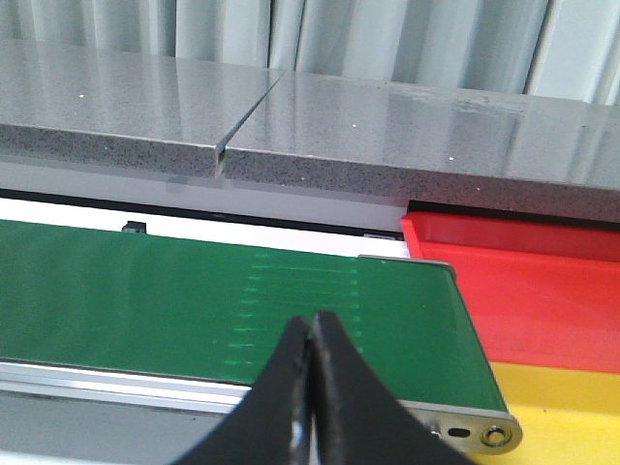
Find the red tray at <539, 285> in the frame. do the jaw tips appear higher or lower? Lower.
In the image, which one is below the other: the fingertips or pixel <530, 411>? Pixel <530, 411>.
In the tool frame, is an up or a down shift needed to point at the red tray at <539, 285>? Down.
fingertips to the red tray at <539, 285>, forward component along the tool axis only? 34.1 cm.
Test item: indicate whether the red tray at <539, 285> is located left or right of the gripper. Right.
